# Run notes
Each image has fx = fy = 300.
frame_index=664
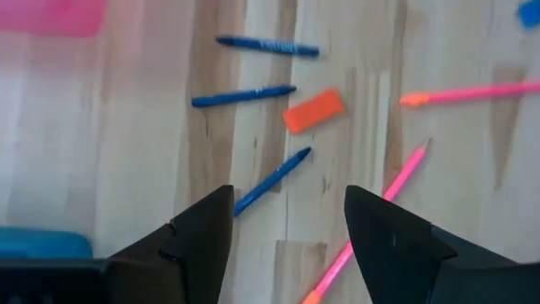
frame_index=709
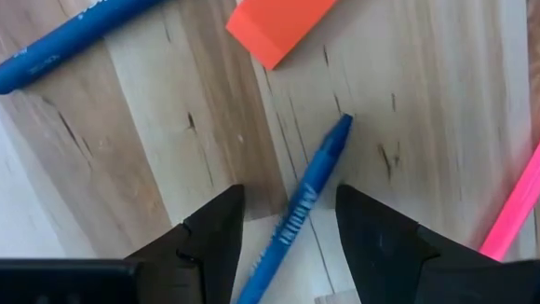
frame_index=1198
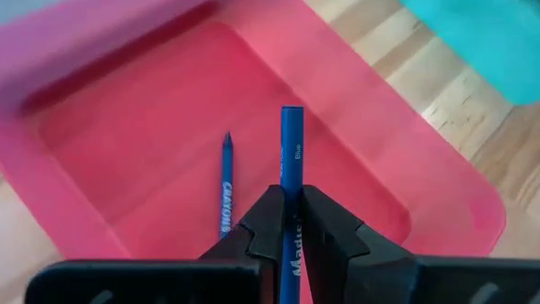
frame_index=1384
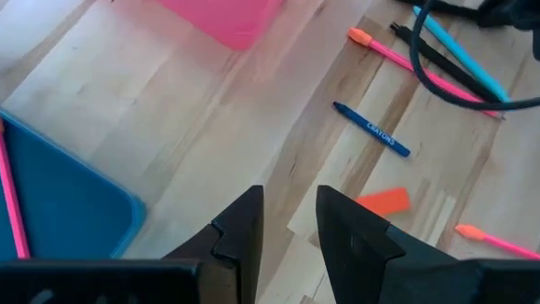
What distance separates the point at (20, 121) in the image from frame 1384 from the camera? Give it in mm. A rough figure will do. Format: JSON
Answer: {"result_mm": 251}
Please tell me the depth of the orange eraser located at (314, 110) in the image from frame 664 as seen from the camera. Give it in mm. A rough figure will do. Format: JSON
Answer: {"result_mm": 260}
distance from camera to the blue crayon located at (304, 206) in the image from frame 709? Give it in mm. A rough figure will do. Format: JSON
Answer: {"result_mm": 104}
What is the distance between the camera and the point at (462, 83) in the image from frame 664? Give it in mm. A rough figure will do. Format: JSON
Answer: {"result_mm": 269}
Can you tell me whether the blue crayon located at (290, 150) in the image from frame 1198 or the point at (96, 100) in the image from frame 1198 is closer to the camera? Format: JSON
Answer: {"result": "blue crayon located at (290, 150) in the image from frame 1198"}
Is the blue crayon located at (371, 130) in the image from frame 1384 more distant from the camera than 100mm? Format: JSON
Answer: {"result": true}
